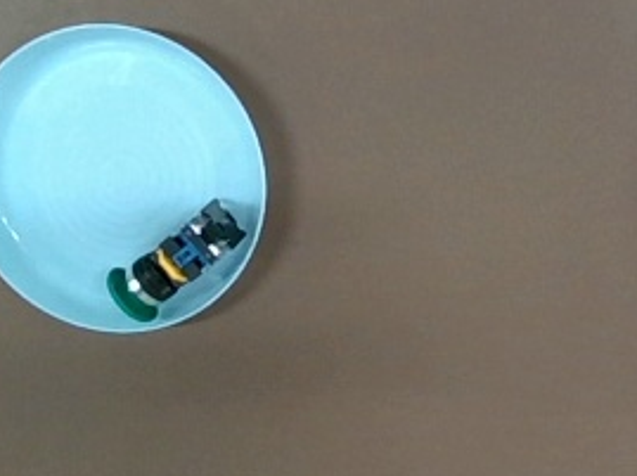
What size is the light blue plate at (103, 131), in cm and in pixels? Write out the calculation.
Physical size ≈ 18.6 cm
Edges: (0, 66), (224, 290)
Size in pixels = sqrt((224 - 0)^2 + (290 - 66)^2) = 317 px
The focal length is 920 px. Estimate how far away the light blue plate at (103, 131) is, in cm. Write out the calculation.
Depth = focal length * physical size / size in pixels = 920 * 18.6 / 317 = 54.0 cm
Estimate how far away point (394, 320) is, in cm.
56.5
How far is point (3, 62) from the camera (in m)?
0.531
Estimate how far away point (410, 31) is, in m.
0.534
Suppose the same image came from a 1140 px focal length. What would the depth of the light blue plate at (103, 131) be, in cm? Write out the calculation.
Depth = focal length * physical size / size in pixels = 1140 * 18.6 / 317 = 66.9 cm
